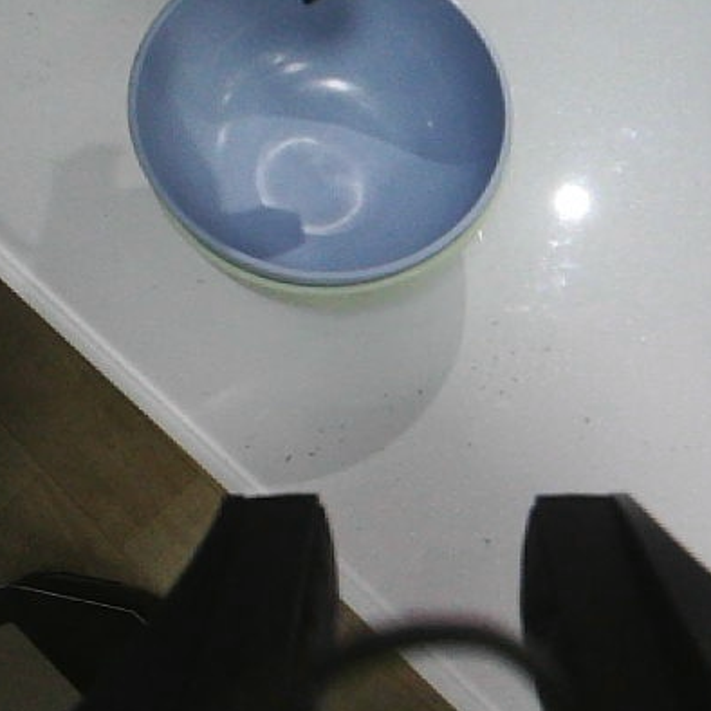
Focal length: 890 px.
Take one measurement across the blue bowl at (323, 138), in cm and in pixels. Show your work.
True size ≈ 13.3 cm
Edge pixels: (130, 120), (506, 120)
Size in the image = 506 − 130 = 376 px
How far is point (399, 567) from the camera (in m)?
0.32
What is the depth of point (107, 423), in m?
1.14
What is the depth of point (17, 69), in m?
0.41
